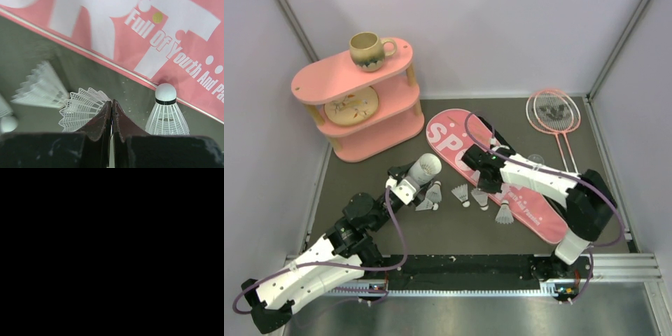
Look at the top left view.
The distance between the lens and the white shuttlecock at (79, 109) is 18.2 centimetres.
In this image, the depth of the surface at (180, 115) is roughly 19.4 centimetres.
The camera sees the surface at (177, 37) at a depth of 16.9 centimetres.
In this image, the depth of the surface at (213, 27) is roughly 16.5 centimetres.
